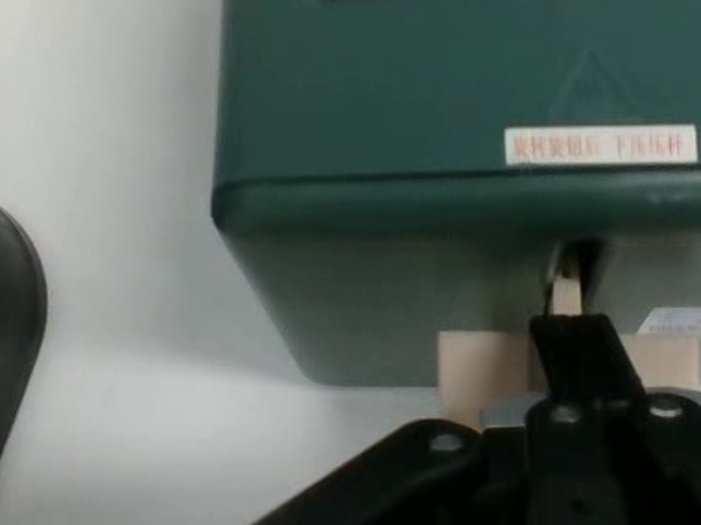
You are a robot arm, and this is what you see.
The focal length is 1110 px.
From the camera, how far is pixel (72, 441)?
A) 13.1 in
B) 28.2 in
A
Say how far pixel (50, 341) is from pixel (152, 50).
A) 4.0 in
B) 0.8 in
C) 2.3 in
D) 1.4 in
A
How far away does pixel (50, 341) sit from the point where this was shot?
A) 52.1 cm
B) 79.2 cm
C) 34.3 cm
C
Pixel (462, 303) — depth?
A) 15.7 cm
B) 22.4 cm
B
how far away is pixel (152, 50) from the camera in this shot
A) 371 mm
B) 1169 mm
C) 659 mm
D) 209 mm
A
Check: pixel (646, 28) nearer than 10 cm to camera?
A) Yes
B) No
B
